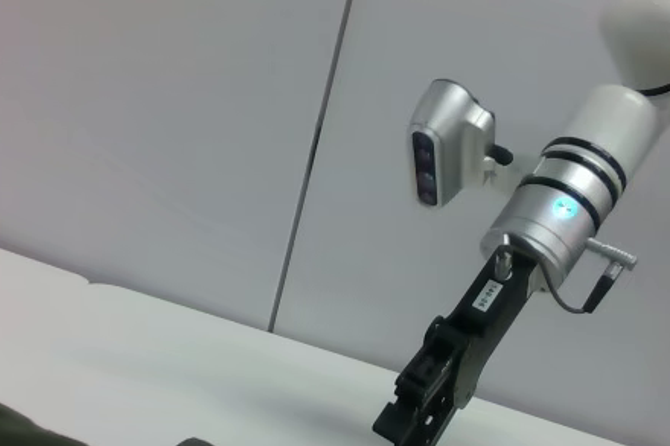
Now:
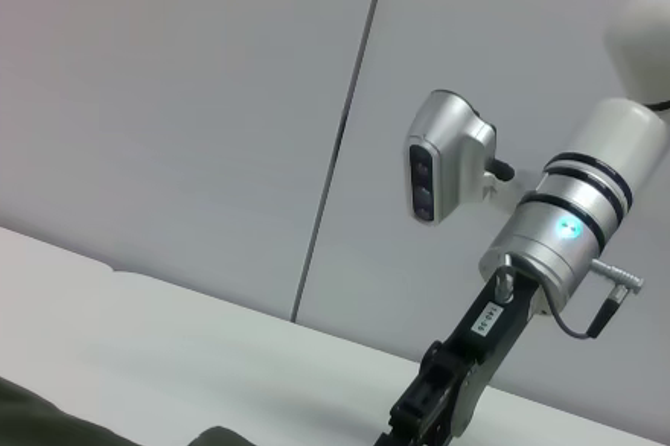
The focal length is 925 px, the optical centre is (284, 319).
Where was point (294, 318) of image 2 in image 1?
[272, 329]
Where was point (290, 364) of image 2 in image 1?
[267, 374]
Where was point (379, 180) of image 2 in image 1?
[355, 189]
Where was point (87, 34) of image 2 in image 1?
[61, 46]
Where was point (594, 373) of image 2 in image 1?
[569, 378]
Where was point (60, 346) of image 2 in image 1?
[36, 359]
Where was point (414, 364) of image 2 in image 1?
[392, 372]
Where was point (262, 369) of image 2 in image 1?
[240, 379]
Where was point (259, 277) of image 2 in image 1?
[237, 287]
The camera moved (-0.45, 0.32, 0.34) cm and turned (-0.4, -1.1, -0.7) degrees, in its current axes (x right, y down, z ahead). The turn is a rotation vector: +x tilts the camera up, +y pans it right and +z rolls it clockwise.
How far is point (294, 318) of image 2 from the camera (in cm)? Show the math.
In image 1: (272, 329)
Lens distortion: small
Corrected for the turn = (272, 329) rotated by (0.4, 1.1, 0.7) degrees = (290, 323)
Shift in y = 323 - 318 = 5 px, too small to triangulate
Depth by eye: about 86.6 cm
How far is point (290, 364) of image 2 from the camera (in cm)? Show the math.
In image 1: (267, 374)
Lens distortion: small
Corrected for the turn = (267, 374) rotated by (0.4, 1.1, 0.7) degrees = (284, 367)
Shift in x = 284 - 290 = -6 px, too small to triangulate
Depth by eye: about 75.2 cm
